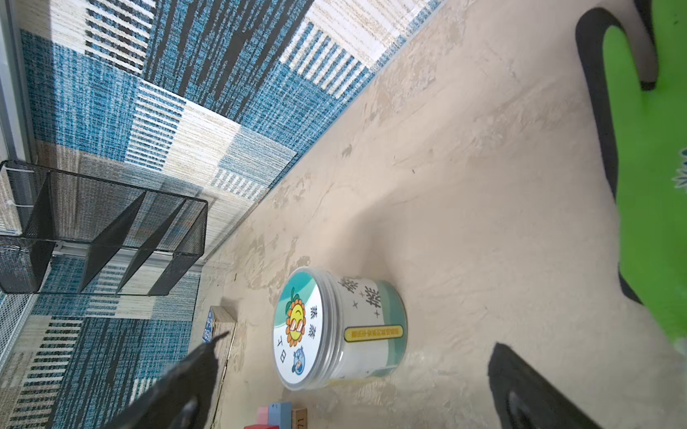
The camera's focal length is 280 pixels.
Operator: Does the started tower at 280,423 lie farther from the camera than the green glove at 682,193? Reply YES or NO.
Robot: YES
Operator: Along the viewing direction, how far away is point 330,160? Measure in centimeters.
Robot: Roughly 41.6 centimeters from the viewpoint.
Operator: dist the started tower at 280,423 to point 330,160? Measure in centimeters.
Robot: They're about 30.9 centimeters apart.
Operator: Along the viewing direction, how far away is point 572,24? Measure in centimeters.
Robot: That's 18.7 centimeters.
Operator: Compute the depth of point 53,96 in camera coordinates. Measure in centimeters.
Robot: The depth is 41.8 centimeters.
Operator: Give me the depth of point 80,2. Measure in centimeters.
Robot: 32.0 centimeters or so.
